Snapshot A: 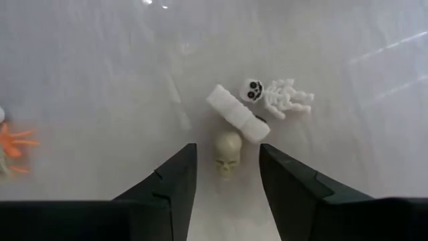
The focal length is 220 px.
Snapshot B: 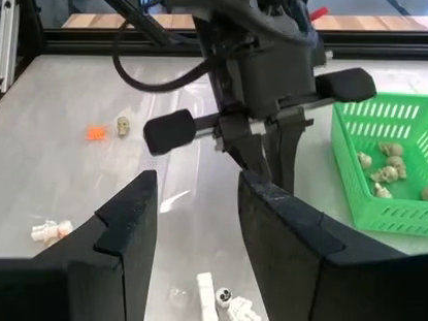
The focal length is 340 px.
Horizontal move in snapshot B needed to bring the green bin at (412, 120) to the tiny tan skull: left.
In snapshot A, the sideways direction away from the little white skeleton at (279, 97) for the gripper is left.
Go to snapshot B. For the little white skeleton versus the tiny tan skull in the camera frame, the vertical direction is down.
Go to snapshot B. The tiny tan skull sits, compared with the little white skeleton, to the left in the photo.
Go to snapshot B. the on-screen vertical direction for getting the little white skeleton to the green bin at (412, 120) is up
